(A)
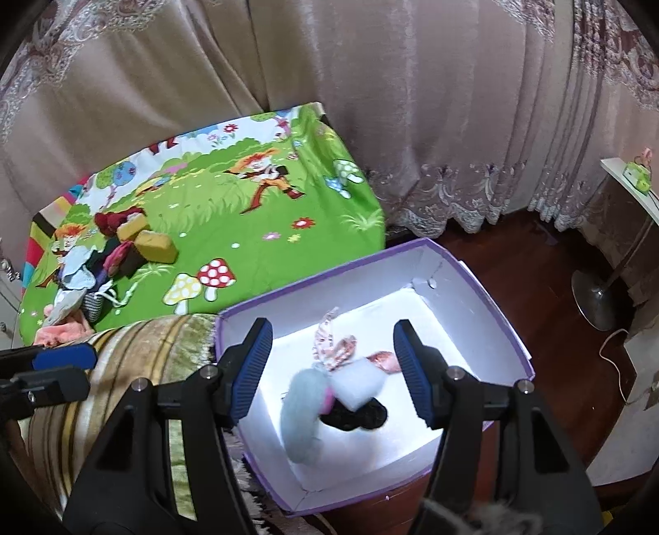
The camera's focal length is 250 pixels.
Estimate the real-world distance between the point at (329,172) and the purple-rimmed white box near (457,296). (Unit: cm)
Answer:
31.2
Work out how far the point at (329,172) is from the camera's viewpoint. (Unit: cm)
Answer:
46.0
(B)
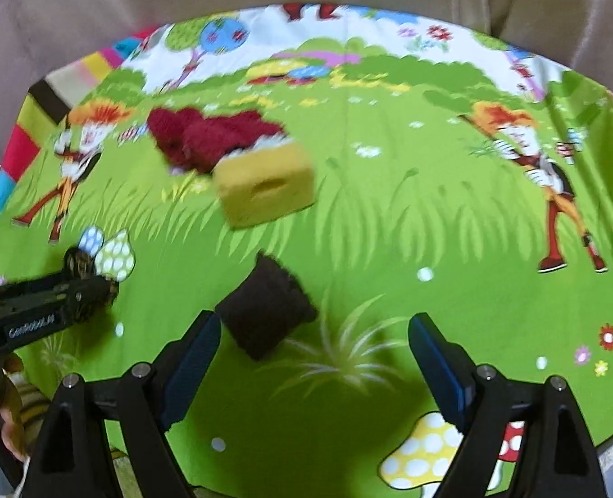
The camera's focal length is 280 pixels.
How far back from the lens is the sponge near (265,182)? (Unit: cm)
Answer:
17.1
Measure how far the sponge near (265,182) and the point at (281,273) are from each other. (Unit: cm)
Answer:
5.8
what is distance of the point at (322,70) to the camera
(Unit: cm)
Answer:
33.2
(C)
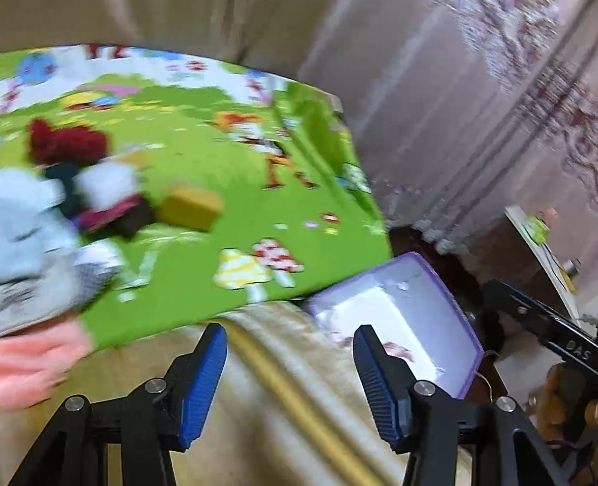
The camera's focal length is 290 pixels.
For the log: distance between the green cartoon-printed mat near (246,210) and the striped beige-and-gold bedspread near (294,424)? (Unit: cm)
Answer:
29.9
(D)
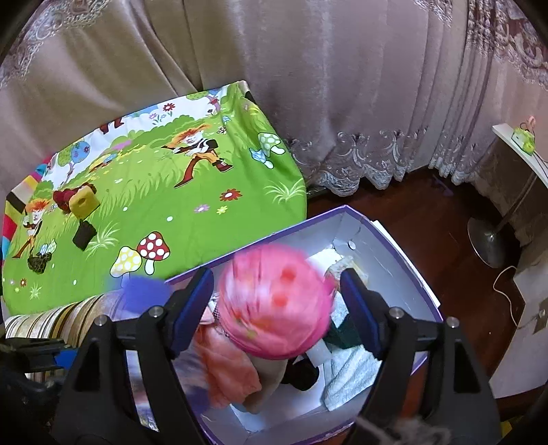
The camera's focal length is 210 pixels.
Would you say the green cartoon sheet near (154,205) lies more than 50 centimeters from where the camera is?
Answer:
no
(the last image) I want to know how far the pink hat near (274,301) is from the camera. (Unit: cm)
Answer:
8.8
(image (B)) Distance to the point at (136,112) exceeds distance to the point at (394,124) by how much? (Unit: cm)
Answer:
7.3
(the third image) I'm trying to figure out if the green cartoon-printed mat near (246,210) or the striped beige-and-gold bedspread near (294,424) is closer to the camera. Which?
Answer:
striped beige-and-gold bedspread
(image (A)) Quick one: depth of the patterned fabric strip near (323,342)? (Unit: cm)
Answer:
35.4
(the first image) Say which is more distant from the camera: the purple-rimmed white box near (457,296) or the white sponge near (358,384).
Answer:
purple-rimmed white box
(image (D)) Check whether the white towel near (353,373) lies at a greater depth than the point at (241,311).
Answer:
yes
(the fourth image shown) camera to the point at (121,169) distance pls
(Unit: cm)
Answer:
42.7
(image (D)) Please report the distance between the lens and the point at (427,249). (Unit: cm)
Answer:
93.2
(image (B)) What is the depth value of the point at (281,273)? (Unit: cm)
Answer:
15.8
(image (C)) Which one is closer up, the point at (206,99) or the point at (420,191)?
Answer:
point at (206,99)
